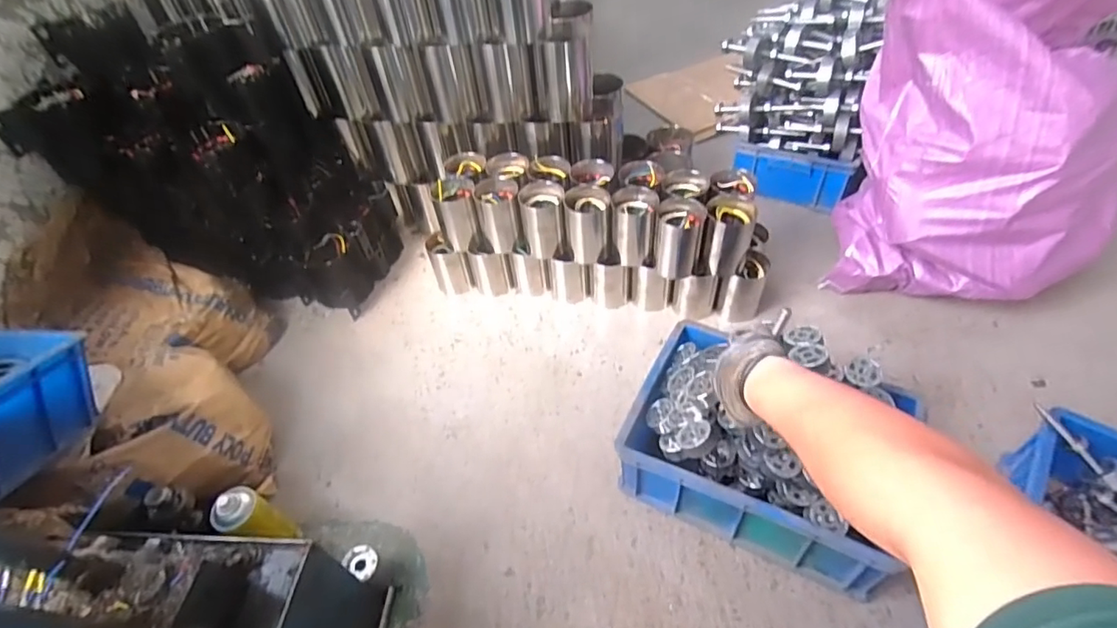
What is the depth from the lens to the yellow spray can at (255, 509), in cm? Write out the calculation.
Edge pixels: (209, 522), (298, 527)
Physical span across the line of sight: about 13.8 cm
Apparent span = sqrt((298 - 209)^2 + (527 - 522)^2) = 89 px
Focal length: about 530 px
Depth = focal length * physical span / apparent span = 530 * 13.8 / 89 = 82.2 cm
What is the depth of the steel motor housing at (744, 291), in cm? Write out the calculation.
Edge pixels: (754, 250), (734, 324)
Physical span across the line of sight: about 16.1 cm
Apparent span = sqrt((754 - 734)^2 + (324 - 250)^2) = 77 px
Depth = focal length * physical span / apparent span = 530 * 16.1 / 77 = 110.8 cm
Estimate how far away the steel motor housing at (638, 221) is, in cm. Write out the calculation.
Edge pixels: (637, 186), (623, 266)
Physical span across the line of sight: about 16.5 cm
Apparent span = sqrt((637 - 623)^2 + (266 - 186)^2) = 81 px
Depth = focal length * physical span / apparent span = 530 * 16.5 / 81 = 108.0 cm
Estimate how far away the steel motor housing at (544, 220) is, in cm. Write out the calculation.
Edge pixels: (541, 180), (541, 260)
Physical span across the line of sight: about 16.9 cm
Apparent span = 260 - 180 = 80 px
Depth = focal length * physical span / apparent span = 530 * 16.9 / 80 = 112.0 cm
